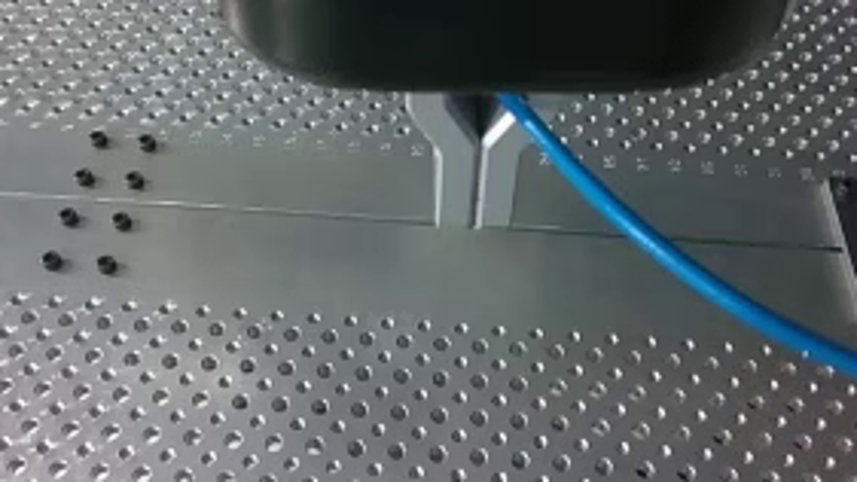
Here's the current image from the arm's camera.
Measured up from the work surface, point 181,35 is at 0mm.
